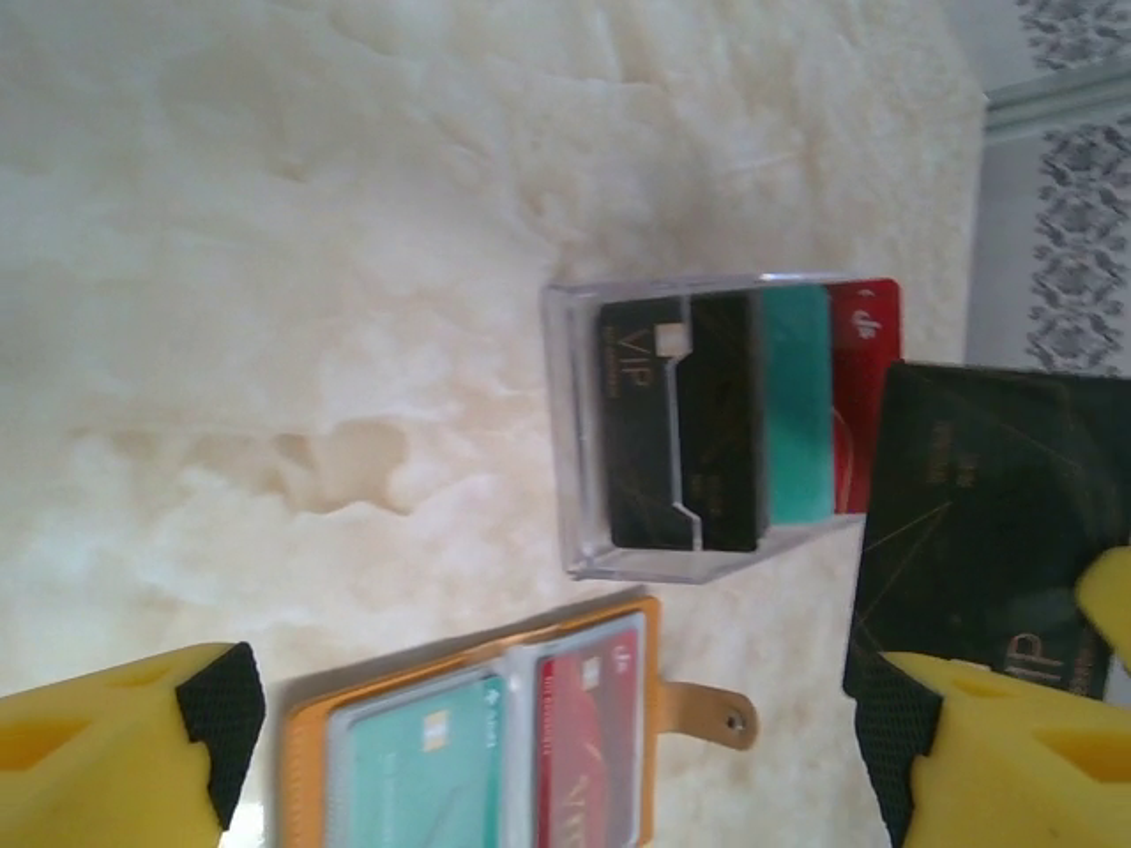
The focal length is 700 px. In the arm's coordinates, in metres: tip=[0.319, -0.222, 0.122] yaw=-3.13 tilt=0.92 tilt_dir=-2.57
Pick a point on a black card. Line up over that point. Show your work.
Black card: at (981, 513)
Where the gripper would land: (223, 564)
Gap right in the picture ≈ 0.116 m
Gap up in the picture ≈ 0.014 m
Picture right, in the arm's axes = (cos(yaw), sin(yaw)) = (cos(-3.13), sin(-3.13)) = (-1.000, -0.012)
Picture up, in the arm's axes = (-sin(yaw), cos(yaw)) = (0.012, -1.000)
Move = gap right × picture right + gap up × picture up = 0.116 × (-1.000, -0.012) + 0.014 × (0.012, -1.000) = (-0.116, -0.015) m
Target = tip + move = (0.319, -0.222) + (-0.116, -0.015) = (0.203, -0.237) m
Distance to move = √((-0.116)² + (-0.015)²) = 0.117 m
Lined up already (within 0.02 m)? 0.117 ≥ 0.02, so no
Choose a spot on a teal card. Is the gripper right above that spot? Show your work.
Teal card: at (410, 764)
Where the gripper would land: (223, 564)
Gap right in the picture ≈ 0.045 m
Gap up in the picture ≈ -0.062 m
Picture right, in the arm's axes = (cos(yaw), sin(yaw)) = (cos(-3.13), sin(-3.13)) = (-1.000, -0.012)
Picture up, in the arm's axes = (-sin(yaw), cos(yaw)) = (0.012, -1.000)
Move = gap right × picture right + gap up × picture up = 0.045 × (-1.000, -0.012) + (-0.062) × (0.012, -1.000) = (-0.046, 0.061) m
Target = tip + move = (0.319, -0.222) + (-0.046, 0.061) = (0.273, -0.161) m
Distance to move = √((-0.046)² + 0.061²) = 0.076 m
Lined up (within 0.02 m)? 0.076 ≥ 0.02, so no
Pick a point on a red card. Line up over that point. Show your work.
Red card: at (601, 734)
Where the gripper would land: (223, 564)
Gap right in the picture ≈ 0.130 m
Gap up in the picture ≈ -0.081 m
Picture right, in the arm's axes = (cos(yaw), sin(yaw)) = (cos(-3.13), sin(-3.13)) = (-1.000, -0.012)
Picture up, in the arm's axes = (-sin(yaw), cos(yaw)) = (0.012, -1.000)
Move = gap right × picture right + gap up × picture up = 0.130 × (-1.000, -0.012) + (-0.081) × (0.012, -1.000) = (-0.131, 0.079) m
Target = tip + move = (0.319, -0.222) + (-0.131, 0.079) = (0.188, -0.143) m
Distance to move = √((-0.131)² + 0.079²) = 0.153 m
Lined up already (within 0.02 m)? 0.153 ≥ 0.02, so no
